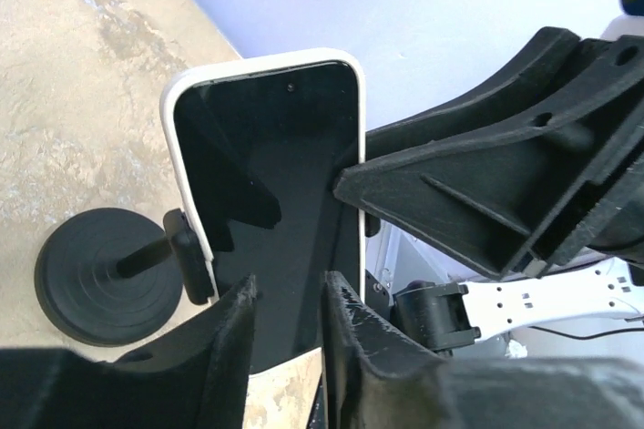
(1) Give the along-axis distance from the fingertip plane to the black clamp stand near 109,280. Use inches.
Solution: 3.3
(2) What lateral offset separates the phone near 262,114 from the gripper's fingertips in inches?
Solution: left: 0.4
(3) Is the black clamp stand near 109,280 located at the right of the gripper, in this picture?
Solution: No.
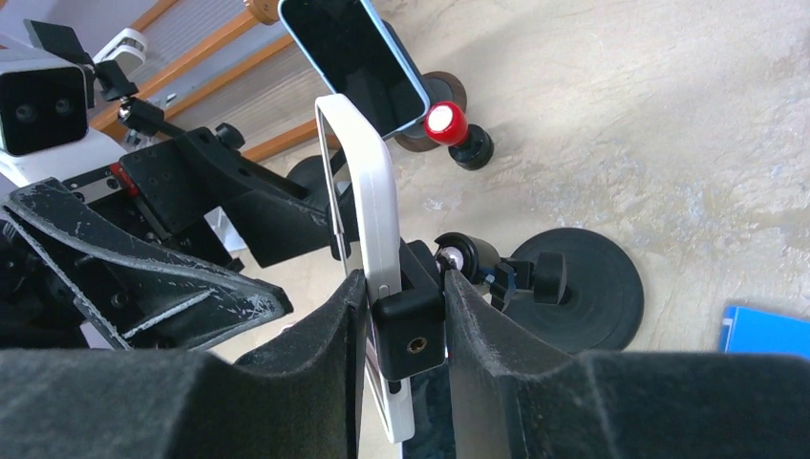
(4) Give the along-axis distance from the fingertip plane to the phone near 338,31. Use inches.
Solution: 11.1
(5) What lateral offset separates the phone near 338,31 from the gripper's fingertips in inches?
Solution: left: 2.5
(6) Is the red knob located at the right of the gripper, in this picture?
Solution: Yes.
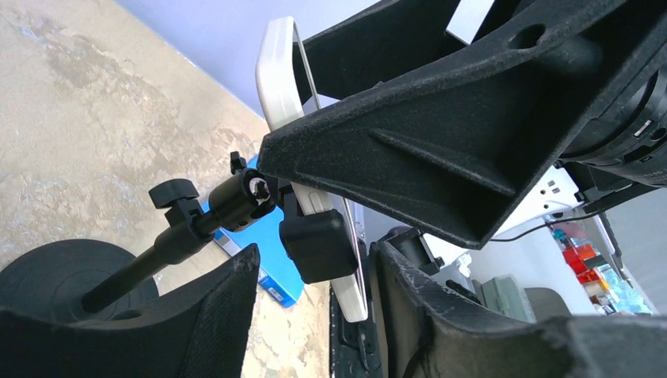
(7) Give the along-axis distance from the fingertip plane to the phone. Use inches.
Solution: 0.3
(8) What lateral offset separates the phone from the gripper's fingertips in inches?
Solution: left: 0.4
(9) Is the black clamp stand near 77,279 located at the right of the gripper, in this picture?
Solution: No.
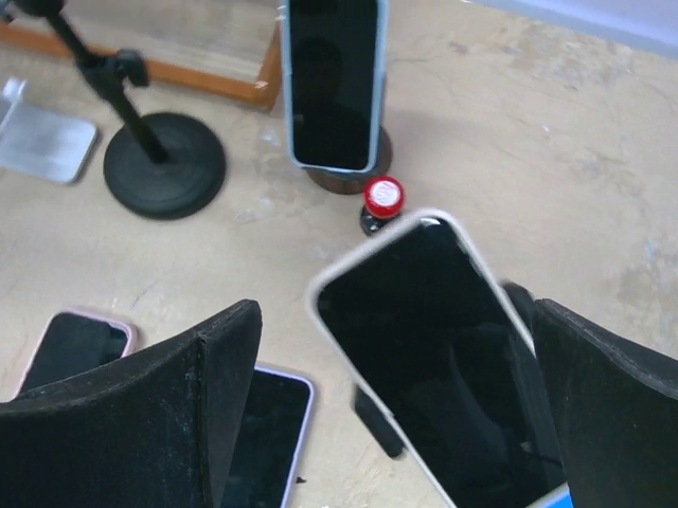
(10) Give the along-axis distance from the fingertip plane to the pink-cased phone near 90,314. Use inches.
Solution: 5.3
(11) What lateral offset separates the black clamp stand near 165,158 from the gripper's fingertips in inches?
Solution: left: 8.6
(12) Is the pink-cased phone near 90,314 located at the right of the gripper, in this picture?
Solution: No.
